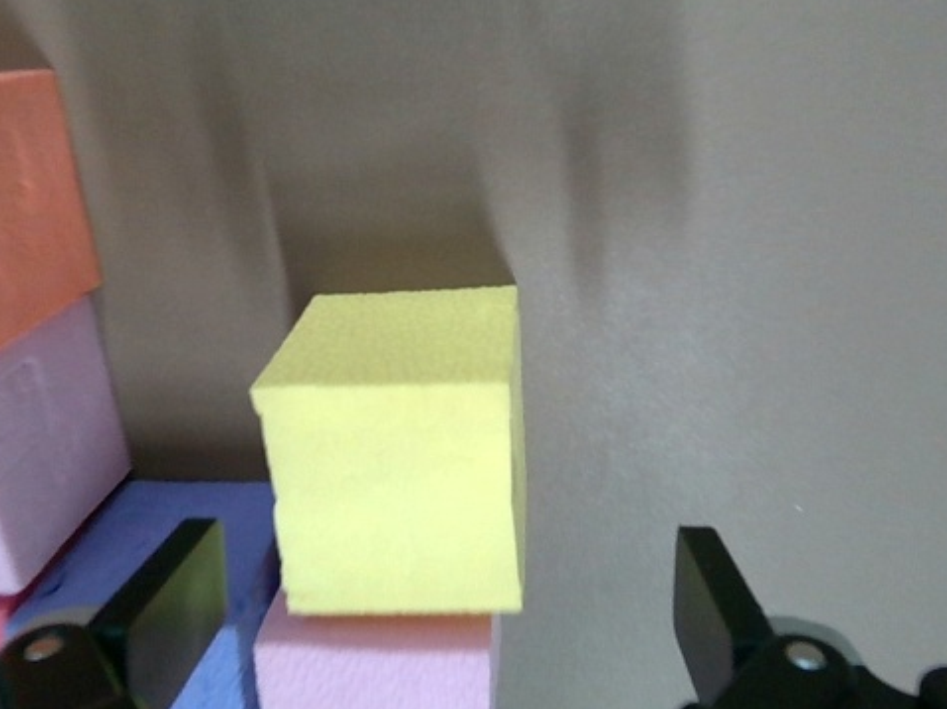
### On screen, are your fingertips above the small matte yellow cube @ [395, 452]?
No.

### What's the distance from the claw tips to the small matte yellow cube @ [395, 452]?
0.027 metres.

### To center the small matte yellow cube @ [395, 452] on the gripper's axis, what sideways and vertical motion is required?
0.013 metres to the left and 0.022 metres up.

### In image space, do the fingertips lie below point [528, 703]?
No.

